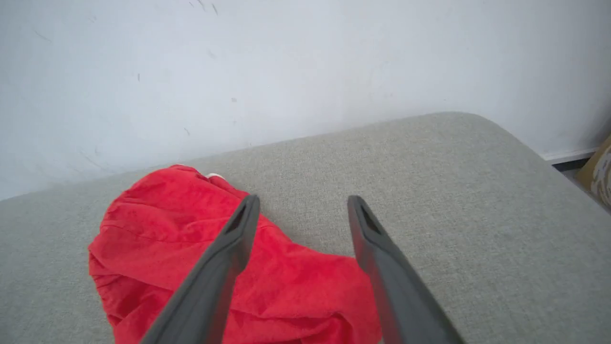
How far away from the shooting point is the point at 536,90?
49.8 centimetres

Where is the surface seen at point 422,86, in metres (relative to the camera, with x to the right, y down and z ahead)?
(0.241, -0.172, 0.476)

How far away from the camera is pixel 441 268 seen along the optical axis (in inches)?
8.14

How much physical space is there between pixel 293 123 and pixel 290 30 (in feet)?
0.586

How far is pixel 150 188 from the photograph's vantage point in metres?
0.268

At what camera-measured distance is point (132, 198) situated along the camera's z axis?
10.05 inches

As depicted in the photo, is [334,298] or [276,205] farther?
[276,205]

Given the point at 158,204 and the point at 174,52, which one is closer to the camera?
the point at 158,204

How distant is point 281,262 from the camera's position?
0.627 feet

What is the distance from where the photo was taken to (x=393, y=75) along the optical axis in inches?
17.94

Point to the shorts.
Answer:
(190, 258)

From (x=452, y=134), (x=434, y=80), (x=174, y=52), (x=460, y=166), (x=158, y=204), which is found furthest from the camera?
(x=434, y=80)

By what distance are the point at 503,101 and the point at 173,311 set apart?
2.256 feet

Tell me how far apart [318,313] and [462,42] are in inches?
19.96

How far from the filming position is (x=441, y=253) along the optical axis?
0.216m

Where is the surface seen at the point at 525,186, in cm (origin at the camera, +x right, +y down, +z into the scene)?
(25.4, 1.8, 26.2)

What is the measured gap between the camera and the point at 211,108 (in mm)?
474

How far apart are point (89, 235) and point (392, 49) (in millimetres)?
548
